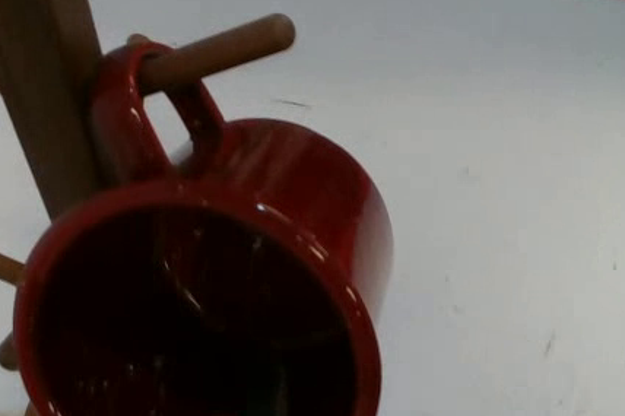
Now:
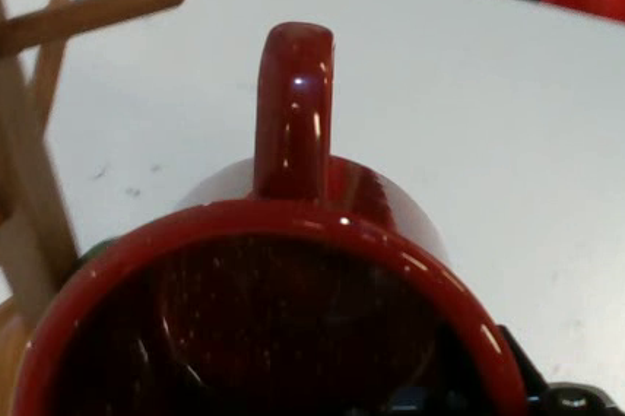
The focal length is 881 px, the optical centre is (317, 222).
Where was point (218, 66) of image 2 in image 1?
[248, 83]
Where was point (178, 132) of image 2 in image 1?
hidden
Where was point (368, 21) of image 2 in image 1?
[392, 23]
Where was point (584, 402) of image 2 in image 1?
on the gripper
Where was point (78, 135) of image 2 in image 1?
hidden
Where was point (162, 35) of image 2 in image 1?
hidden
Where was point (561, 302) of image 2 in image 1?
out of view
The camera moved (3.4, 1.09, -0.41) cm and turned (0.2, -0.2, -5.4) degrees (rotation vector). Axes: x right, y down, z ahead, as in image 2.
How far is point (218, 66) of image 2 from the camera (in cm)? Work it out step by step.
Same point in image 1: (248, 83)
Lens distortion: small
With the camera's turn undone = (248, 83) rotated by (-0.2, 0.2, 5.4) degrees = (264, 80)
Parallax in x = 264 − 218 = 46 px
Pixels from centre = 264 − 317 = -53 px
Depth = (focal length × move right − pixels from centre × move ahead) ÷ parallax = (881 × 3.4 − (-53) × (-0.41)) ÷ 46 = (2995.4 − 21.73) ÷ 46 = 2973.67 ÷ 46 = 64.6 cm
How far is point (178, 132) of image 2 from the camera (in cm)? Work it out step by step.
Same point in image 1: hidden, so can't triangulate
Estimated depth ≈ 59.7 cm
